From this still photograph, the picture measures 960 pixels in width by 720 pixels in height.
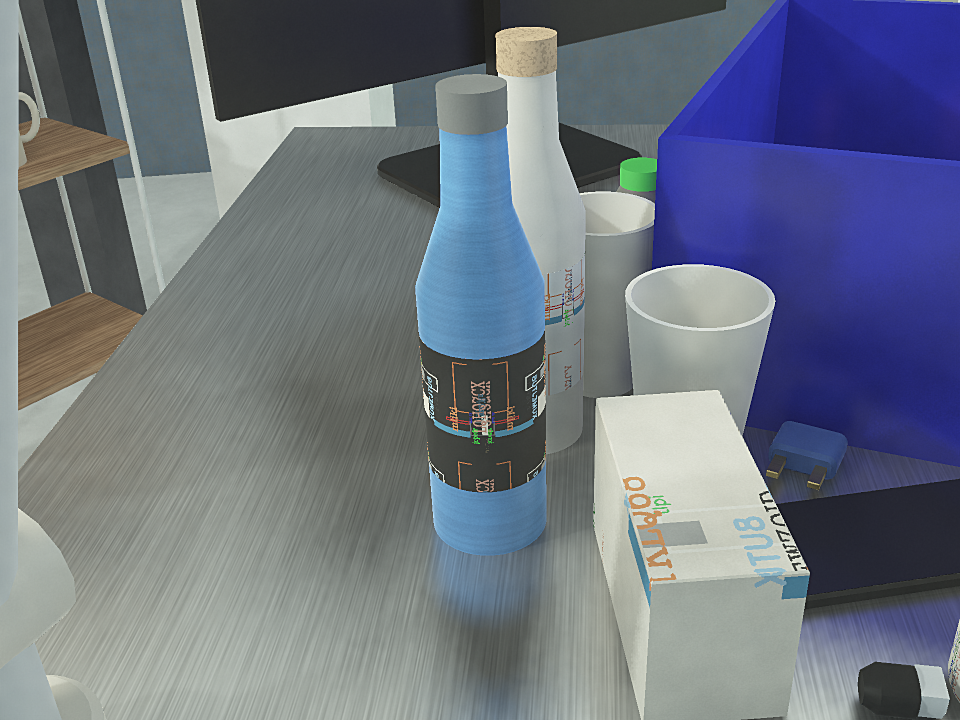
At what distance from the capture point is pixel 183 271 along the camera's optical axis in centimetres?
83.5

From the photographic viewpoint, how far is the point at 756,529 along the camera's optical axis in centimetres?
41.2

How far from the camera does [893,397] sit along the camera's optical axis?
56.9 cm

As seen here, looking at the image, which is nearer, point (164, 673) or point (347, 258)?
point (164, 673)

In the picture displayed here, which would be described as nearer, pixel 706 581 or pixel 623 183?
pixel 706 581

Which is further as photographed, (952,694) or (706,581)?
(952,694)

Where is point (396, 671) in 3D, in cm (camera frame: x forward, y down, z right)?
(46.1, 13.8, -3.7)

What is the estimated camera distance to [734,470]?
17.57 inches

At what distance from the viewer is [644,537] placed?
1.348 feet

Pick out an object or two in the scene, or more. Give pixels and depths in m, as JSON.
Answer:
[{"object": "monitor", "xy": [400, 47], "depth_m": 0.884}, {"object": "charger", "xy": [806, 452], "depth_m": 0.565}]

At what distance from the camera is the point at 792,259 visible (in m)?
0.554

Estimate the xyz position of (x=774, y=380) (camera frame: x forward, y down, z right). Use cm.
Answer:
(59.3, 1.2, 16.8)

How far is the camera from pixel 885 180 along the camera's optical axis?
1.690ft

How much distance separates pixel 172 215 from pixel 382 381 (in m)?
2.331

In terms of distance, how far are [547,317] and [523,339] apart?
8.6 centimetres

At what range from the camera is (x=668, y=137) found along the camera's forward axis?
0.552 metres

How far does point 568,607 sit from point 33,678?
234mm

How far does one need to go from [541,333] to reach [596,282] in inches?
5.05
